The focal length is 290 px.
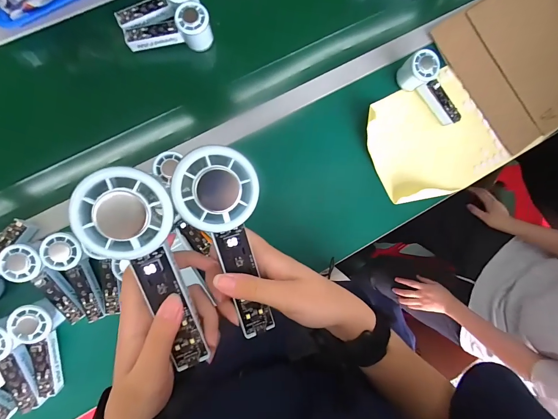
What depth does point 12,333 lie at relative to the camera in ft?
1.422

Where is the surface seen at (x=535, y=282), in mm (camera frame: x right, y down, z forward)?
(600, 171, 671)

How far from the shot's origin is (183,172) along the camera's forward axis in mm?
192

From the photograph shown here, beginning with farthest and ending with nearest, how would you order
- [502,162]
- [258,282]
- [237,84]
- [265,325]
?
1. [237,84]
2. [502,162]
3. [265,325]
4. [258,282]

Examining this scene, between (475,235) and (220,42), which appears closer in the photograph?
(220,42)

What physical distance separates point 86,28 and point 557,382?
3.854 ft

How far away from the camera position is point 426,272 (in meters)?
1.012

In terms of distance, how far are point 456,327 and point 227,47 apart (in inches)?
36.27

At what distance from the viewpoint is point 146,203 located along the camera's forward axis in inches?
7.35

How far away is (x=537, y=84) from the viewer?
664 mm

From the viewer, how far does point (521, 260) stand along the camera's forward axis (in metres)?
0.712

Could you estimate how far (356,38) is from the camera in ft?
2.306

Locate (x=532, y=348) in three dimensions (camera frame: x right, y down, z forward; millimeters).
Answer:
(585, 321, 657)

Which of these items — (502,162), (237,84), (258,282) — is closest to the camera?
(258,282)

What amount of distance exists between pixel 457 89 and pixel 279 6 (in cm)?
43.5

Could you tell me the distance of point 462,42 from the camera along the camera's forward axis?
0.669 m

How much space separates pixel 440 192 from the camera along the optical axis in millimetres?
575

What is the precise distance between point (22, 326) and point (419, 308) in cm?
86.3

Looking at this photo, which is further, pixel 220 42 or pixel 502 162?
pixel 220 42

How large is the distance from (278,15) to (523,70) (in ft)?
1.957

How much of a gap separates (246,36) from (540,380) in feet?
3.271

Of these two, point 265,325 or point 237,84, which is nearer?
point 265,325

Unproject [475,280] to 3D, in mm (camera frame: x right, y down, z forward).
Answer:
(535, 196, 782)
